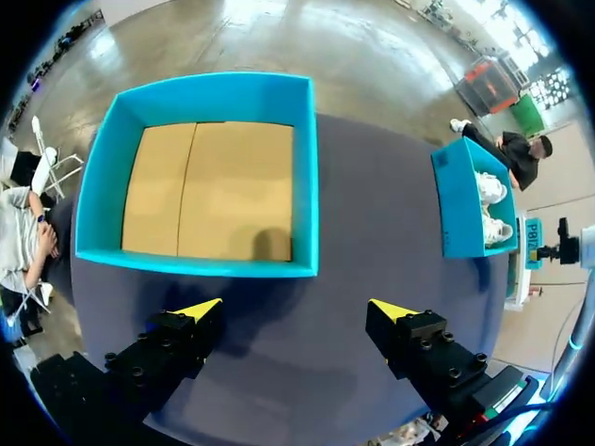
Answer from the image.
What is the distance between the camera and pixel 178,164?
Looks like 332 millimetres.
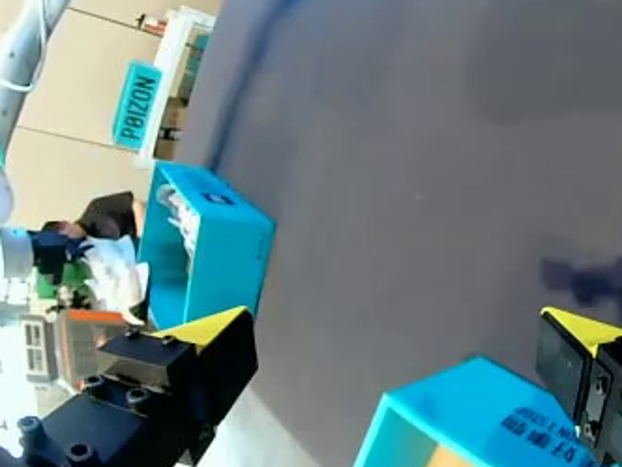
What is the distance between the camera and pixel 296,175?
Looks like 639 millimetres.
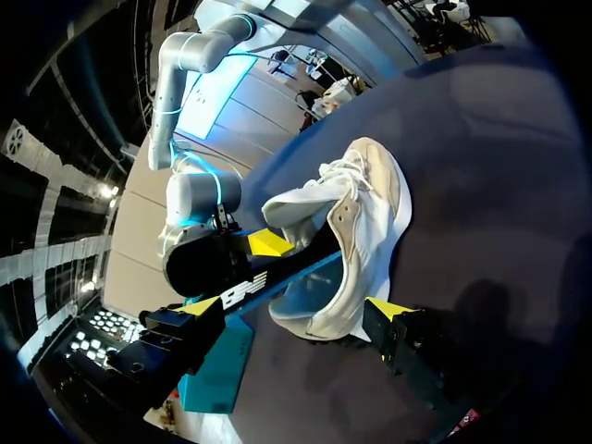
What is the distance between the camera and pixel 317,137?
Looks like 525 millimetres.
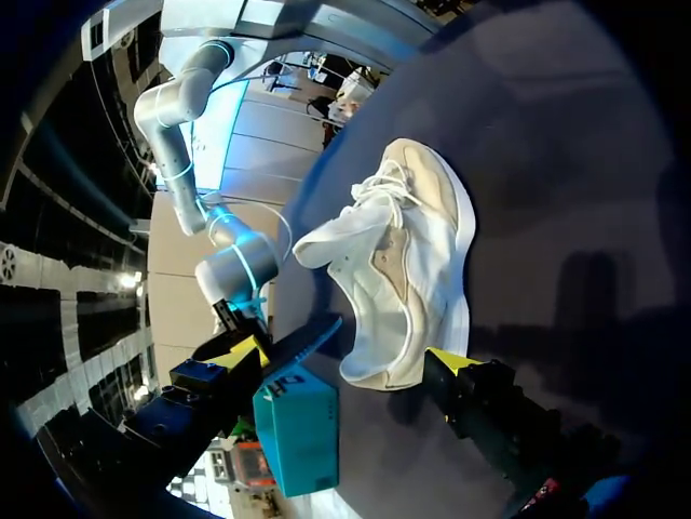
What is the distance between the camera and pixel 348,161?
Looks like 484 millimetres.
